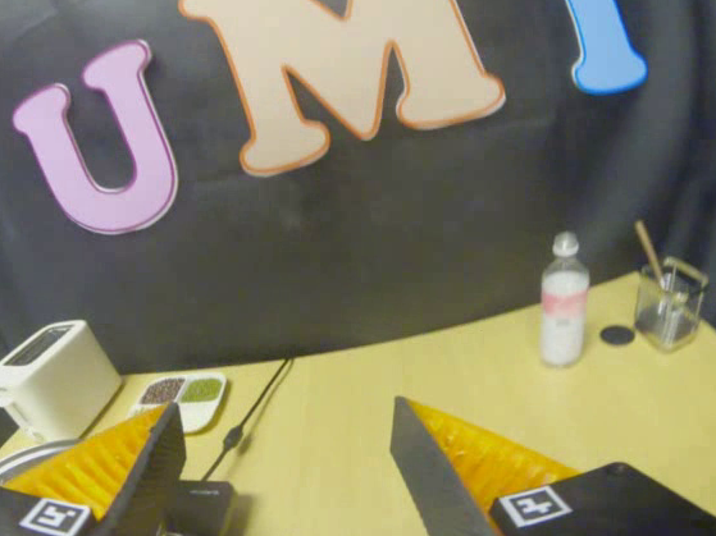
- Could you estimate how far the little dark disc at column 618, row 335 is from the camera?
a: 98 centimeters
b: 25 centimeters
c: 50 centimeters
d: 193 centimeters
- c
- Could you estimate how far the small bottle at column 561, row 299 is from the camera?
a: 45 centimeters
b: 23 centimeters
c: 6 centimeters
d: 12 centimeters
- a
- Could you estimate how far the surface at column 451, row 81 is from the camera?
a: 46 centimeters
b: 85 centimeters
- a
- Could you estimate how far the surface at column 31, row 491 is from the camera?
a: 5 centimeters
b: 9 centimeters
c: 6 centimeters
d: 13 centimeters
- c
